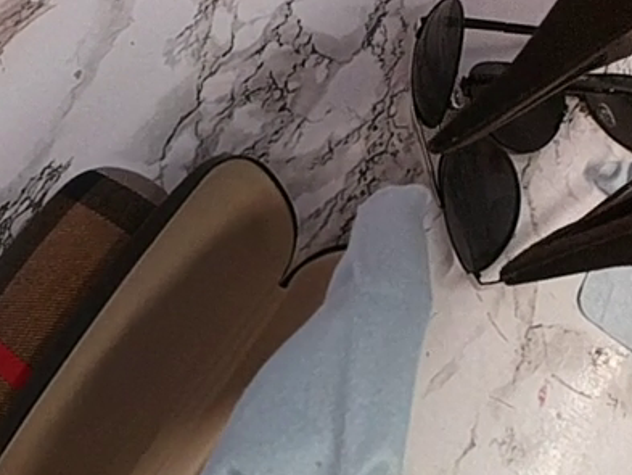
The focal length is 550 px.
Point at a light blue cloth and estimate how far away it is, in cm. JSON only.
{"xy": [303, 467], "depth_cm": 8.1}
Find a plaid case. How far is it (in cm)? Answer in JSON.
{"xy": [63, 266], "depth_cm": 18.5}
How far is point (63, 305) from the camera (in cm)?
17.9
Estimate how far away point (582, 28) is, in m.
0.097
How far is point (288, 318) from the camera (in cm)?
21.2
